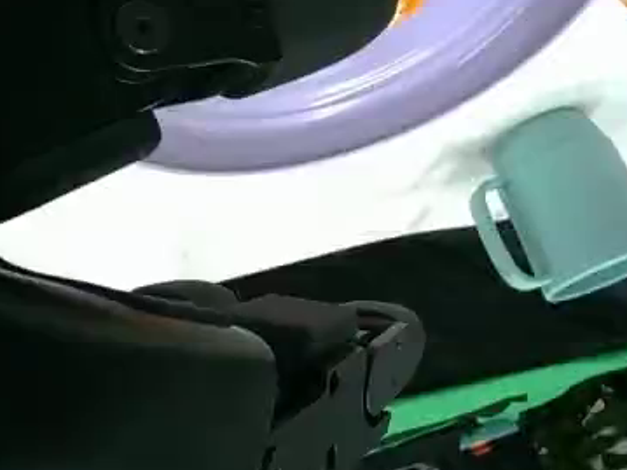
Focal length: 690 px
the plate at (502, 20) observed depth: 263 mm
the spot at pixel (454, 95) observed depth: 288 mm
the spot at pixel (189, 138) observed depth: 262 mm
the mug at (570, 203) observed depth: 390 mm
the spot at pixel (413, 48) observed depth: 269 mm
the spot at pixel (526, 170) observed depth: 402 mm
